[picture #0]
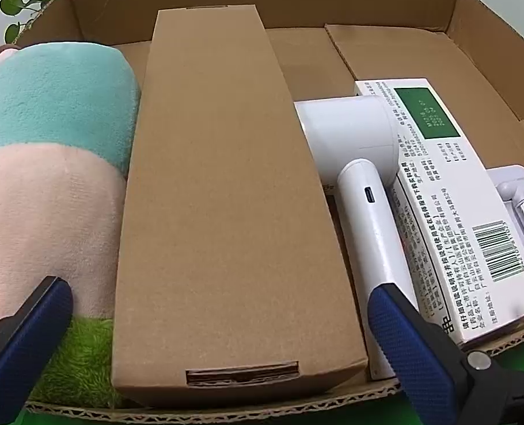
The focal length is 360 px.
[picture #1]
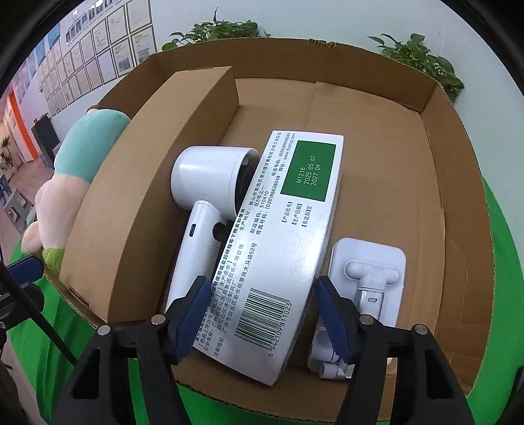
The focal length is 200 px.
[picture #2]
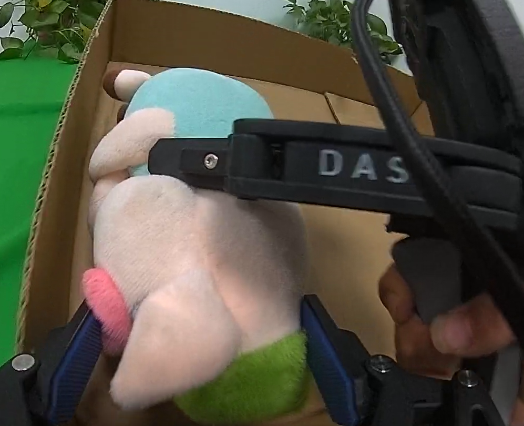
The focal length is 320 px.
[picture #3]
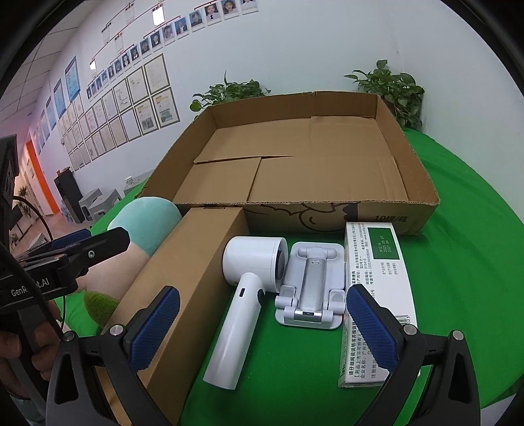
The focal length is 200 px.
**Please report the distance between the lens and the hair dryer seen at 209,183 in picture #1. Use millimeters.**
138 mm

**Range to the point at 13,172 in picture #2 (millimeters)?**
274 mm

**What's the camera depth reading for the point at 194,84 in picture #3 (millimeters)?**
1195 mm

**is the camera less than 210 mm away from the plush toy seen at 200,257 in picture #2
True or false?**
True

